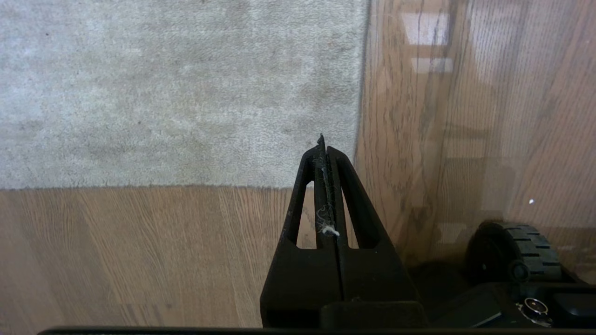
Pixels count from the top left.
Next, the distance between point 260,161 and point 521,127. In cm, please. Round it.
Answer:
41 cm.
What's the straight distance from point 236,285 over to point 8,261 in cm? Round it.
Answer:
49 cm.
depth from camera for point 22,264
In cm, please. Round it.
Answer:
63 cm.
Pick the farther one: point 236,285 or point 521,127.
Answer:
Point 236,285.
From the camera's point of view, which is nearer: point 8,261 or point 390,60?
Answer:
Point 390,60.
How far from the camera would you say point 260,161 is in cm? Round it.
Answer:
47 cm.
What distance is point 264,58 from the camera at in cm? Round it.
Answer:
42 cm.
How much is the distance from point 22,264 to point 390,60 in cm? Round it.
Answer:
82 cm.
